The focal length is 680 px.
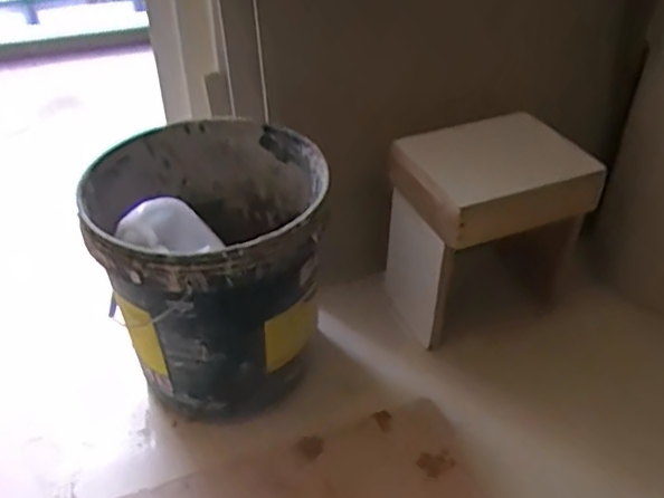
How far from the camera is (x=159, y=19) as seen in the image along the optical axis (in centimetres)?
109.0

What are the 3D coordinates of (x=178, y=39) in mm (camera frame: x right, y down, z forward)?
(-251, -343, 1108)

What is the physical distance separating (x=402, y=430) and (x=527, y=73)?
0.585 meters

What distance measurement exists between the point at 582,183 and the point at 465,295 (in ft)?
0.809

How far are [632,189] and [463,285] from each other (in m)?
0.370

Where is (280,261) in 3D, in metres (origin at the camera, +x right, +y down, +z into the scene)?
(-0.060, 0.015, 0.783)

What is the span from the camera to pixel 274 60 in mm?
1017

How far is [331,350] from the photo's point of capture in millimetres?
950

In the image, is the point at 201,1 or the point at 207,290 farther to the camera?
the point at 201,1

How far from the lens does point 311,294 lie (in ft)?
2.885

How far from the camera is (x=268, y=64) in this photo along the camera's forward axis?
1017 mm

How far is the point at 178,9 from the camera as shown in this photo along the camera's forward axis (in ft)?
3.514

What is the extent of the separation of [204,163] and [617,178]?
70.2cm

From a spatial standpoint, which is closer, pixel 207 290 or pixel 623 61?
pixel 207 290

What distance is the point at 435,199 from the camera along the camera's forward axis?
0.957 meters

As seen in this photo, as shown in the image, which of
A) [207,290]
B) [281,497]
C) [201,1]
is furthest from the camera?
[201,1]

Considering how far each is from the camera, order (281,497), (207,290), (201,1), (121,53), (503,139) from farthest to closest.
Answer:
(121,53) → (201,1) → (503,139) → (281,497) → (207,290)

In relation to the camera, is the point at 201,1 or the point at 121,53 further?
the point at 121,53

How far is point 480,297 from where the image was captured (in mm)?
1077

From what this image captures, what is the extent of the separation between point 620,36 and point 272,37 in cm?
55.1

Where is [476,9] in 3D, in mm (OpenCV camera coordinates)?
(200, -332, 938)

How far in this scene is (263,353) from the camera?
87.7 centimetres

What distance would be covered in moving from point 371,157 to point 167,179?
0.997 feet
